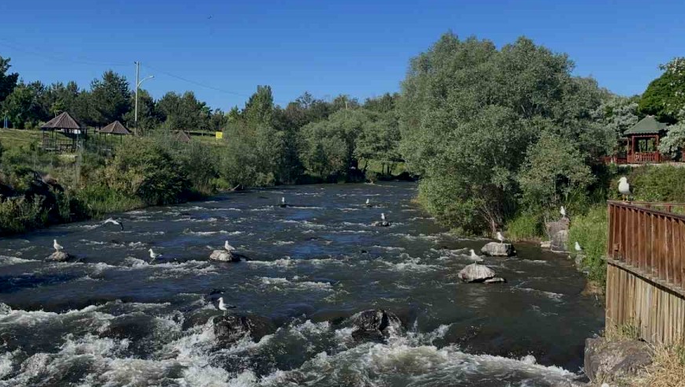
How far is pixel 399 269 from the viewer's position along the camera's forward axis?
24.7 m

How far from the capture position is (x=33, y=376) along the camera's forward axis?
44.9 ft

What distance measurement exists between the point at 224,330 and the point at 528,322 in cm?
812

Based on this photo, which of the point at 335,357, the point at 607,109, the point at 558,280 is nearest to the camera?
the point at 335,357

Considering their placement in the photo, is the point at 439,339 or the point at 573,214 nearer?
the point at 439,339

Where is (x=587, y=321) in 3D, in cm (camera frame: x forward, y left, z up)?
(1796, -657, -345)

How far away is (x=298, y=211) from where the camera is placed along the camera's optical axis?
45.5m

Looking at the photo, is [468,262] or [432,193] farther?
[432,193]

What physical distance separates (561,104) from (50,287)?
84.0ft

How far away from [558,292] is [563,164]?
11.2 meters

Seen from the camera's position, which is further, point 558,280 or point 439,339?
point 558,280

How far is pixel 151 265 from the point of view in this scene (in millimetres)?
25011

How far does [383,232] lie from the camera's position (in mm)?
34976

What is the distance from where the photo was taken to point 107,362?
1457 centimetres

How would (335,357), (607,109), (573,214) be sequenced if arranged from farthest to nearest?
(607,109), (573,214), (335,357)

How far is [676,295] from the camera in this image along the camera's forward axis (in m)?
11.2

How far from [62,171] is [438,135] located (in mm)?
28165

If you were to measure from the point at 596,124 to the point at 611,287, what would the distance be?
2203cm

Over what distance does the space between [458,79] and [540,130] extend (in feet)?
20.1

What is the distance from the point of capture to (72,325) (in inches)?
675

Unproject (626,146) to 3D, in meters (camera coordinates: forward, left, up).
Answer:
(54.83, -23.21, 3.81)

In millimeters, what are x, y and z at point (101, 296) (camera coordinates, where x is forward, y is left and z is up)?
(19854, 7586, -3256)

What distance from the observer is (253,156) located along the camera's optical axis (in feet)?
225
